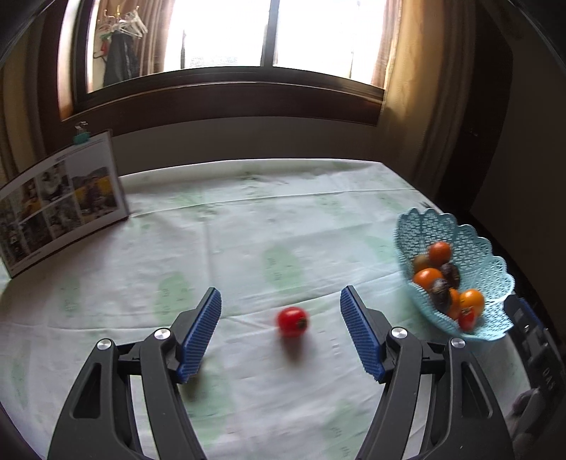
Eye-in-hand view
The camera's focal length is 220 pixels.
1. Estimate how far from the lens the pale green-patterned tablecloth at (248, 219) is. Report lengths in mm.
301 millimetres.
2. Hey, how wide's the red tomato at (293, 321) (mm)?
26 millimetres.
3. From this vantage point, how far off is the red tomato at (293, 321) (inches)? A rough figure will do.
7 inches.
